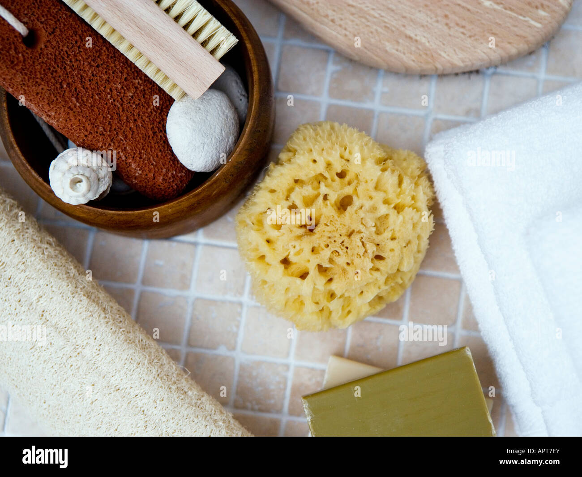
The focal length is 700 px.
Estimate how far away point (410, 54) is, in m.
0.366
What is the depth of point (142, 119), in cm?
32.3
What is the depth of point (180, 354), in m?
0.385
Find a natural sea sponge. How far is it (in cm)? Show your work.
Pixel: (335, 226)
Opposite edges: (280, 315), (386, 146)
Apparent size = sqrt((386 - 280)**2 + (315 - 146)**2) = 199 px
Physical size ~ 9.5 cm
Distance from the camera = focal length * physical size / apparent size = 700 * 9.5 / 199 = 33.4 cm
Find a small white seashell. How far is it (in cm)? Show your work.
Pixel: (79, 176)
Opposite edges: (48, 172), (112, 180)
Apparent size = sqrt((112 - 48)**2 + (180 - 172)**2) = 64 px
Physical size ~ 2.8 cm
Distance from the camera = focal length * physical size / apparent size = 700 * 2.8 / 64 = 30.6 cm
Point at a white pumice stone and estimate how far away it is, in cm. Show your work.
Pixel: (203, 130)
Opposite edges: (194, 170), (211, 89)
Apparent size = sqrt((211 - 194)**2 + (170 - 89)**2) = 83 px
Physical size ~ 3.8 cm
Distance from the camera = focal length * physical size / apparent size = 700 * 3.8 / 83 = 32.0 cm
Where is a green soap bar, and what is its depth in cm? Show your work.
Pixel: (405, 401)
Opposite edges: (306, 413), (482, 393)
Apparent size = sqrt((482 - 306)**2 + (413 - 393)**2) = 177 px
Physical size ~ 8.7 cm
Distance from the camera = focal length * physical size / apparent size = 700 * 8.7 / 177 = 34.4 cm
